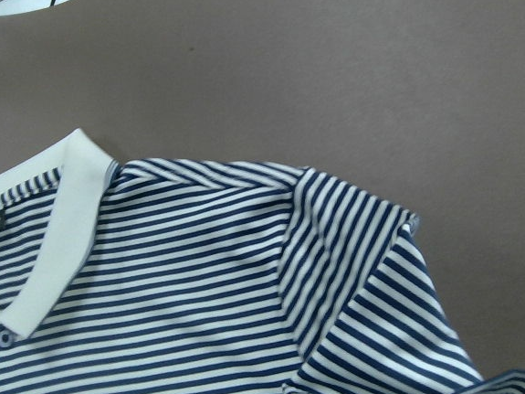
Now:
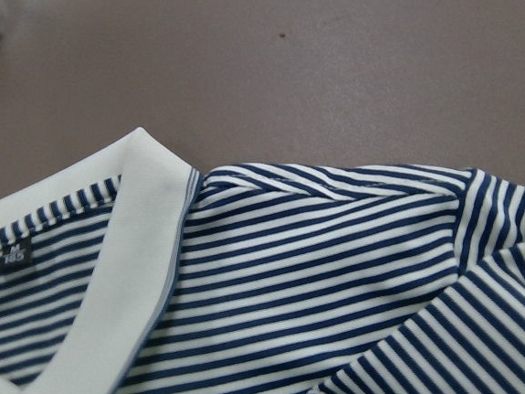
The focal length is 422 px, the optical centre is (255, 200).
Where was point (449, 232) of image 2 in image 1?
[282, 216]
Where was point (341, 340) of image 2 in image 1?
[206, 290]
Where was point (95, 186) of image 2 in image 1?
[46, 173]
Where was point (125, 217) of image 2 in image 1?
[63, 197]
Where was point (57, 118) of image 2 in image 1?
[25, 116]
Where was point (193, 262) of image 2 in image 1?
[110, 231]
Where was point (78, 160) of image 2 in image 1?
[39, 150]
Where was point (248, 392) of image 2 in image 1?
[140, 320]
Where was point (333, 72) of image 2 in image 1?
[226, 81]
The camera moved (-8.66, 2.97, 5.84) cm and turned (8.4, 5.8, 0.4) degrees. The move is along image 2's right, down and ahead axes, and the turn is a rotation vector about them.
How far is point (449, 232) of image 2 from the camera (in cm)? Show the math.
Same point in image 1: (282, 216)
Lens distortion: small
With the camera's turn undone = (282, 216) rotated by (-8.4, -5.8, -0.4) degrees = (240, 279)
Shift in x = 240 - 449 = -209 px
Pixels from centre = 240 - 255 = -15 px
Depth = (focal length * move right - pixels from centre * move ahead) / shift = (422 * (-8.66) - (-15) * 5.84) / (-209) = (-3654.52 - (-87.6)) / (-209) = -3566.92 / (-209) = 17.1 cm
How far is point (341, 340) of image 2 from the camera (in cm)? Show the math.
Same point in image 1: (206, 290)
Lens distortion: small
With the camera's turn undone = (206, 290) rotated by (-8.4, -5.8, -0.4) degrees = (160, 360)
Shift in x = 160 - 341 = -181 px
Pixels from centre = 160 - 255 = -95 px
Depth = (focal length * move right - pixels from centre * move ahead) / shift = (422 * (-8.66) - (-95) * 5.84) / (-181) = (-3654.52 - (-554.8)) / (-181) = -3099.72 / (-181) = 17.1 cm
